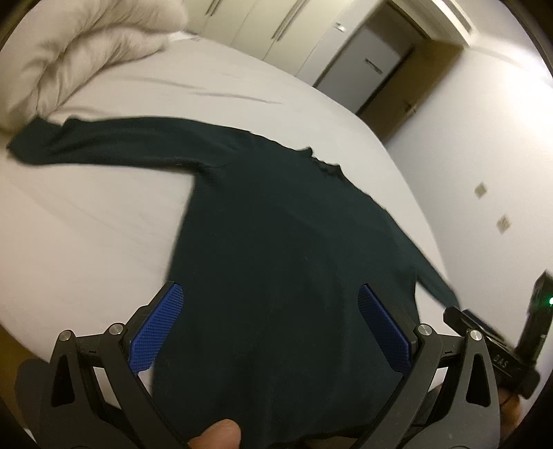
Is the dark green long-sleeved sweater at (283, 242) set back farther from the camera than the spot at (372, 245)?
no

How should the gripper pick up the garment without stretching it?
Pinch it gently through a fold of fabric and lift it slowly, without tugging.

What's the depth to the spot at (92, 282)? A rough figure will do. Write numbers in words.
one hundred forty-six millimetres

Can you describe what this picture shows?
A dark long-sleeved top is spread out on a pale bed, with bunched-up bedding in one corner and two robot grippers in view.

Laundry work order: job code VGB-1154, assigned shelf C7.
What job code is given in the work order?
VGB-1154

Say whether the spot at (275, 70) is located less than 780 millimetres from the camera that shot this.
no

